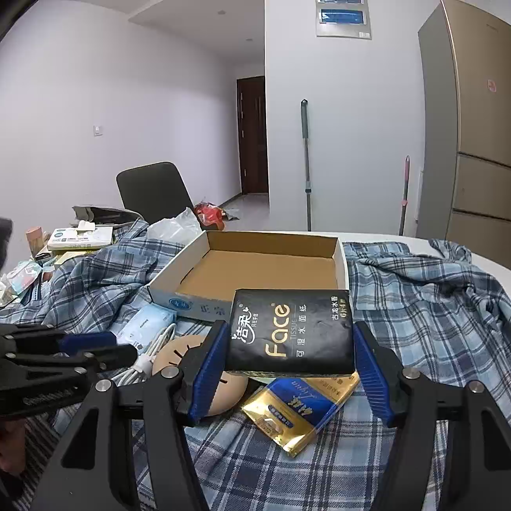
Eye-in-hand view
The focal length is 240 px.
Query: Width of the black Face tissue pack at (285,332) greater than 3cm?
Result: yes
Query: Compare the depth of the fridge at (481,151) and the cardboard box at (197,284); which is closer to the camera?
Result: cardboard box
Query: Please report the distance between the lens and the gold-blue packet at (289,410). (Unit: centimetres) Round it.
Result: 16
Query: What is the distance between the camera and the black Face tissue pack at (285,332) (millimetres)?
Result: 112
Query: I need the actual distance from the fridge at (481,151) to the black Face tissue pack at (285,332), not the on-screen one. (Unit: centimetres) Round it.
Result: 111
